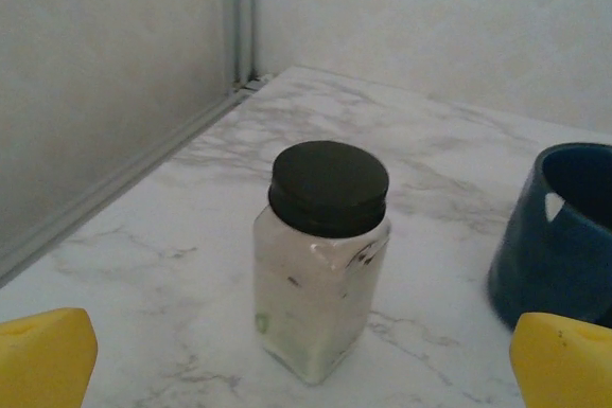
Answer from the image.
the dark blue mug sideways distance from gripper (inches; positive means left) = -4.6
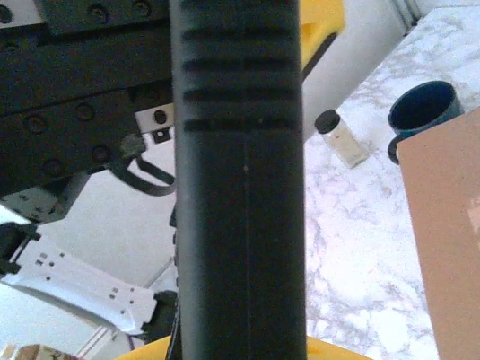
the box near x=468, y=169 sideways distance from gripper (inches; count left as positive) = -7.0
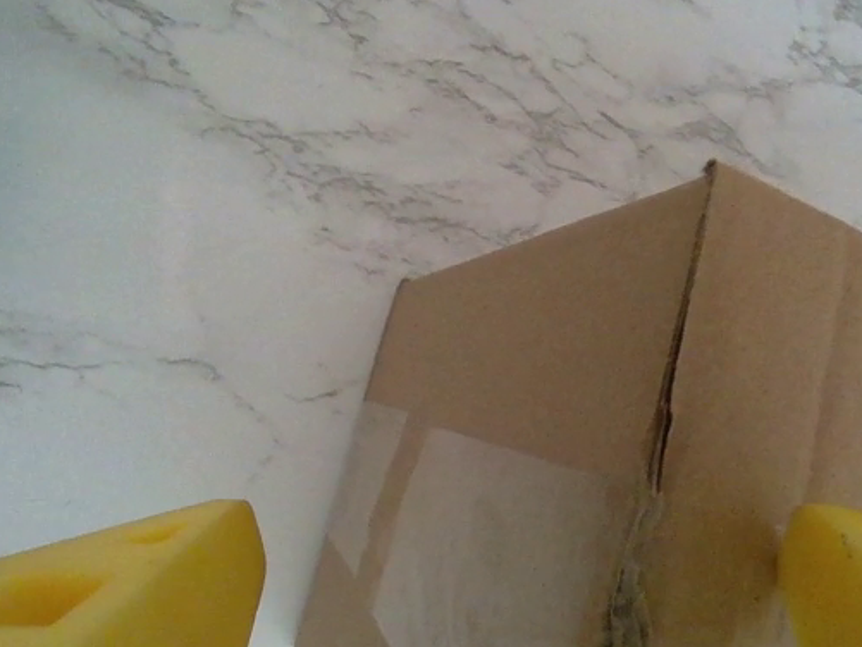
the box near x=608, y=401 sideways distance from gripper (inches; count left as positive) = -0.5
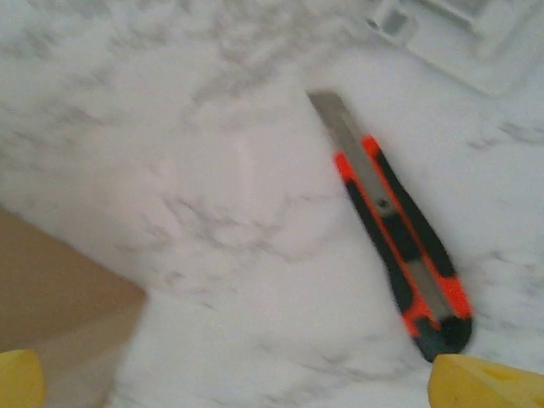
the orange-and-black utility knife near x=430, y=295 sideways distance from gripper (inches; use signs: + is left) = -4.6
